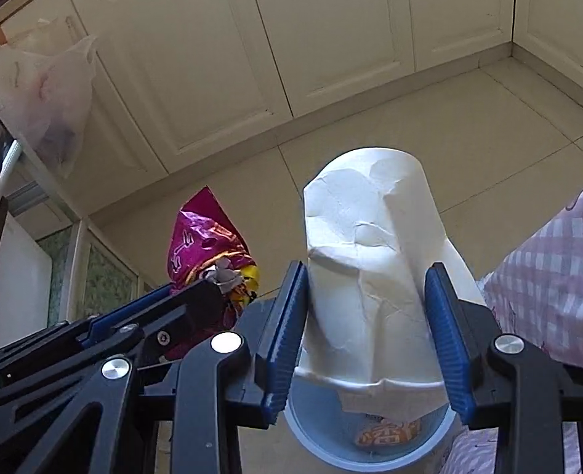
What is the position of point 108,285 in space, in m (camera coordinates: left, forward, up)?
(0.402, 0.761, -0.118)

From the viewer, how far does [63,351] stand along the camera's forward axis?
151mm

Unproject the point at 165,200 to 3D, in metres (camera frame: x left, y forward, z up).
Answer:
(0.422, 1.215, 0.107)

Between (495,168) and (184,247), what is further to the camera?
(495,168)

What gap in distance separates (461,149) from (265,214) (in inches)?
23.35

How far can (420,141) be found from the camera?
105.5 centimetres

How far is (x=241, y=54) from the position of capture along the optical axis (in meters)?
0.931

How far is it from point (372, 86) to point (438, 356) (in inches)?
45.80

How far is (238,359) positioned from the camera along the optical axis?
82 mm

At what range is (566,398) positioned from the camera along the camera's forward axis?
58 mm

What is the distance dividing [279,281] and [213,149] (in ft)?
1.555

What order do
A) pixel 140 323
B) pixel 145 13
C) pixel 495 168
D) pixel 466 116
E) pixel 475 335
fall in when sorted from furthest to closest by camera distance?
pixel 466 116, pixel 495 168, pixel 145 13, pixel 140 323, pixel 475 335

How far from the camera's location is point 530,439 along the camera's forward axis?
0.048 metres

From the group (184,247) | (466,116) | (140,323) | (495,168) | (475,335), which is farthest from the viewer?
(466,116)

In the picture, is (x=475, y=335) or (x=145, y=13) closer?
(x=475, y=335)

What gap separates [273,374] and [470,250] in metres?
0.856

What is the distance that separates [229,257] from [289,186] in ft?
3.075

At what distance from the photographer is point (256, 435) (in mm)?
742

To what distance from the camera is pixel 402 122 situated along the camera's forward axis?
3.673 ft

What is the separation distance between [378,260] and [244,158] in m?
1.144

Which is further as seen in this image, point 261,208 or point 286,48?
point 261,208

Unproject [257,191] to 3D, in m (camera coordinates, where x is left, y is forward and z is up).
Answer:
(0.102, 1.128, 0.134)

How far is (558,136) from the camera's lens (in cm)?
90.9
